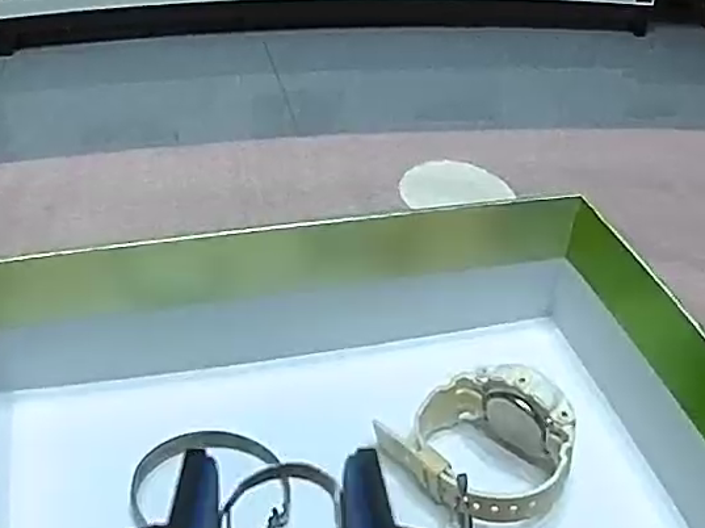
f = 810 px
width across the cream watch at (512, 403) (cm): 6.4
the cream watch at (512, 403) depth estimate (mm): 302
